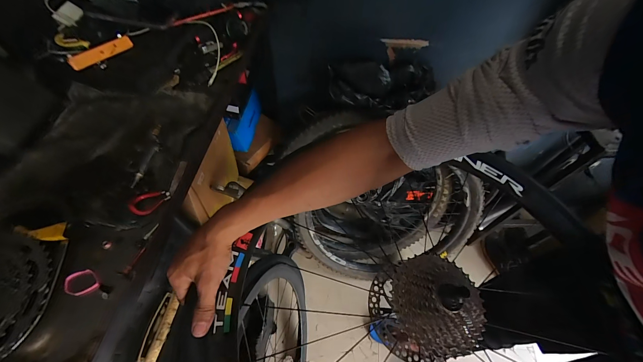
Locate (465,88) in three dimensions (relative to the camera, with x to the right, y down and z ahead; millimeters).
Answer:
(137, -88, 257)

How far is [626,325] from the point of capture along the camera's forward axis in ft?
1.30

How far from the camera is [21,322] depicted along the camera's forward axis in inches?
11.60

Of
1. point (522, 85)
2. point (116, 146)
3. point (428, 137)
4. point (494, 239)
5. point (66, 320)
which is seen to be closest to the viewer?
point (522, 85)

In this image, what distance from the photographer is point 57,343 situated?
1.013ft

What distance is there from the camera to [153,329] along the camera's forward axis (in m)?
0.41

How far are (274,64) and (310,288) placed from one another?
886mm

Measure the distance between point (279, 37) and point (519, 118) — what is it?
757mm

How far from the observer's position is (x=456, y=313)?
34.0cm

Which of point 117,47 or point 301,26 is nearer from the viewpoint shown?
point 117,47

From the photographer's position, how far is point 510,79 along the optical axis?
0.761 feet

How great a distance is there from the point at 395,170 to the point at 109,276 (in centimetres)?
39.3

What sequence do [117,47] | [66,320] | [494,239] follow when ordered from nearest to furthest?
[66,320] → [117,47] → [494,239]

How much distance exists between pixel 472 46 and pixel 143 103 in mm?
836

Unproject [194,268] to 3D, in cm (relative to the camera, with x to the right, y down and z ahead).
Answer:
(-16.2, 11.2, 34.6)

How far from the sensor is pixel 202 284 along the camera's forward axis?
0.34 m

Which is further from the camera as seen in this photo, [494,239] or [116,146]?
[494,239]

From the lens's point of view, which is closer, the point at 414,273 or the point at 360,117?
the point at 414,273

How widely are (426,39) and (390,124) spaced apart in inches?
25.03

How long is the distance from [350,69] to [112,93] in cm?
54.4

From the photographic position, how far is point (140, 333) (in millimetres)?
397

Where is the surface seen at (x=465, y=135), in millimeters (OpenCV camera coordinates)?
(140, -44, 263)

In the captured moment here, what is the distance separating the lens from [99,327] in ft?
1.05
